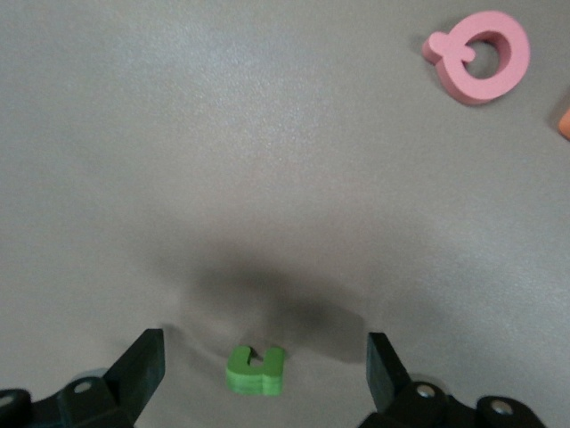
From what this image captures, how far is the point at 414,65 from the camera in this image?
0.142 m

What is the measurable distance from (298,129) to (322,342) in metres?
0.093

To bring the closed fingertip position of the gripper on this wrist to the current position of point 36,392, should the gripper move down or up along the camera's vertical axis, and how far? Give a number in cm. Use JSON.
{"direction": "down", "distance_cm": 1.9}

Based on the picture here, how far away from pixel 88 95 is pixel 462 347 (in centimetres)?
19.6

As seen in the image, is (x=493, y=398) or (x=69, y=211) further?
(x=69, y=211)

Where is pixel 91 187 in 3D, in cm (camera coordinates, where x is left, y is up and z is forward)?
(8.6, 1.3, 15.0)

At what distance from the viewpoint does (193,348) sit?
155 millimetres

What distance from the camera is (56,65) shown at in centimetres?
14.6

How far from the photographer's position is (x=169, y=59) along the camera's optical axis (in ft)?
0.474

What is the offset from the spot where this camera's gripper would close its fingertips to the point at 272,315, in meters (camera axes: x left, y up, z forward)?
(-0.003, 0.019, -0.012)

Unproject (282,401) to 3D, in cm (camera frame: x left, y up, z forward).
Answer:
(0.2, -8.4, 15.6)

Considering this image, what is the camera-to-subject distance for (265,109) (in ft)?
0.476

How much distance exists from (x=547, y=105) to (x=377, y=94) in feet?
0.230

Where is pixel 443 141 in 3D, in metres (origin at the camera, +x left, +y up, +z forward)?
(-0.065, 0.032, 0.144)

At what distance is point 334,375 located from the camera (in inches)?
6.07

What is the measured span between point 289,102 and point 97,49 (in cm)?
8.5

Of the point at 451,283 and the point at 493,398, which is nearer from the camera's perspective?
the point at 493,398

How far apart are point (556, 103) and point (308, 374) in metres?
0.156

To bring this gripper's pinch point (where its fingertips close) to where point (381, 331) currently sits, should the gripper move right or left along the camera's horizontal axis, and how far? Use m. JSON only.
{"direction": "right", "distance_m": 0.052}

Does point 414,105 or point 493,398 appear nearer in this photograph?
point 493,398

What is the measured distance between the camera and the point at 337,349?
15.3 cm

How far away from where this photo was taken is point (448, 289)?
14.9 cm

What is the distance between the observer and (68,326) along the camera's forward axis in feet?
0.512

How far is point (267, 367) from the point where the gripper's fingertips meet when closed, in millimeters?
28

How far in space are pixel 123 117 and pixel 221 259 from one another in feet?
0.242
